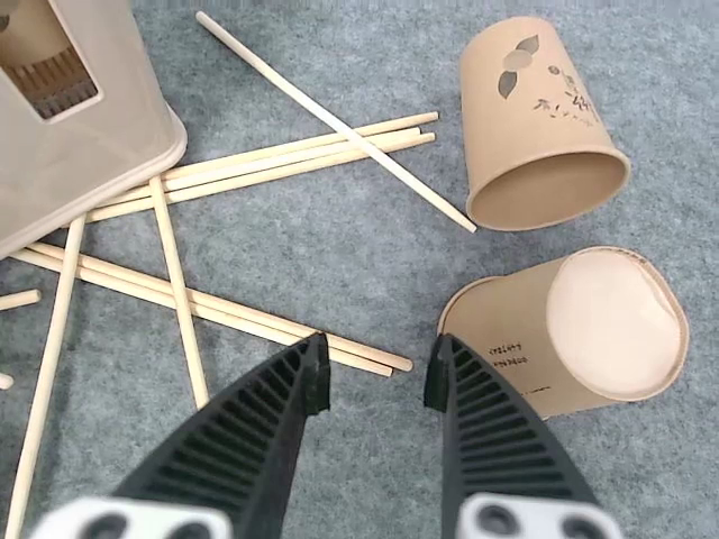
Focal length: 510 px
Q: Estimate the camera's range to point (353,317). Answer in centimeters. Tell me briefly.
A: The distance from the camera to point (353,317) is 24.8 cm.
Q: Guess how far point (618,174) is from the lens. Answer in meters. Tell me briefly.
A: The distance from the camera to point (618,174) is 0.235 m.
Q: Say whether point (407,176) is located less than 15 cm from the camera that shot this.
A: No.
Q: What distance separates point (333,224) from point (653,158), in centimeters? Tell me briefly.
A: The actual distance between point (333,224) and point (653,158) is close to 19.3 cm.
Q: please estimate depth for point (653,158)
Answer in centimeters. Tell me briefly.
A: Measured from the camera, point (653,158) is 29.8 cm away.
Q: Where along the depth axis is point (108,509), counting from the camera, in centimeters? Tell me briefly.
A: Looking through the camera, point (108,509) is about 7.2 cm away.
